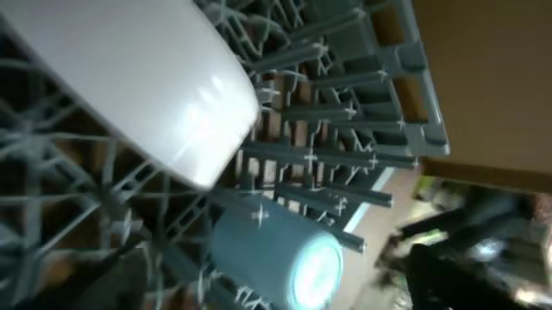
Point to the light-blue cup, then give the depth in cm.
(271,250), 18.4 cm
